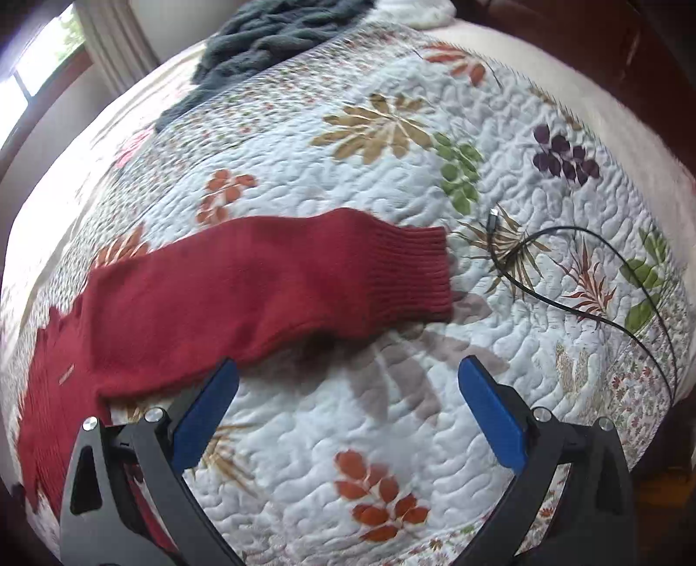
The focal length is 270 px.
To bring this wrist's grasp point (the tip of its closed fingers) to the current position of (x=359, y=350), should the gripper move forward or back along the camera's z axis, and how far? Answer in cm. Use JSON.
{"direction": "forward", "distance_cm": 5.5}

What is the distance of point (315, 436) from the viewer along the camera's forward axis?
0.535 feet

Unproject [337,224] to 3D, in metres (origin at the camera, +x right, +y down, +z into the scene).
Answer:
(-0.008, -0.047, 0.196)

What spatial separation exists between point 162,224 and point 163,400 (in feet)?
0.573

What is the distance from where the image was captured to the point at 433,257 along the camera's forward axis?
0.658ft

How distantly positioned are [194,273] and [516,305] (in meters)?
0.264

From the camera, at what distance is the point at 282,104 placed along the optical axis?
284mm

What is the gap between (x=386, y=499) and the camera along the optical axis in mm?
142

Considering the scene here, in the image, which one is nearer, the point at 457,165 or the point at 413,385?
the point at 413,385

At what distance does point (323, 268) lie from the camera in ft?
0.606

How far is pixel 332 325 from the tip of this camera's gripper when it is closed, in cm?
4.4

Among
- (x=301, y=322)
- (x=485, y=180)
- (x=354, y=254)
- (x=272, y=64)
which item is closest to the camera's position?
(x=301, y=322)

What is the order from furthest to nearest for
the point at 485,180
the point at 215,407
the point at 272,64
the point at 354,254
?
the point at 272,64 > the point at 485,180 > the point at 354,254 > the point at 215,407

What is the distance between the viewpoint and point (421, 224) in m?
0.217

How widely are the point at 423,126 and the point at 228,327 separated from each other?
0.270 metres

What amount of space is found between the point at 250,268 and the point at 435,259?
0.460ft

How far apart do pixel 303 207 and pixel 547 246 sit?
0.764ft

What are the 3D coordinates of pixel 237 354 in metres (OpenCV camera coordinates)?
(-0.077, 0.047, 0.170)

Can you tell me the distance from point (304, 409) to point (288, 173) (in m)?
0.208

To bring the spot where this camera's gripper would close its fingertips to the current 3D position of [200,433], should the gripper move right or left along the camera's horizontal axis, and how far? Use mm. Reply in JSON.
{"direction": "left", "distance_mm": 52}

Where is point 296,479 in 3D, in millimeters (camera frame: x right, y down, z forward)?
(-37, 138, 152)

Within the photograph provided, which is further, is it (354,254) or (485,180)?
(485,180)

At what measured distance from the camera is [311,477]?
152mm

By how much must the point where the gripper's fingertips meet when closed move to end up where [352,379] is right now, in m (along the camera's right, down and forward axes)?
(0.002, 0.027, 0.048)

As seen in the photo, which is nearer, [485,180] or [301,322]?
[301,322]

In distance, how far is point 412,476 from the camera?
5.80 inches

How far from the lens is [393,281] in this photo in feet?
0.625
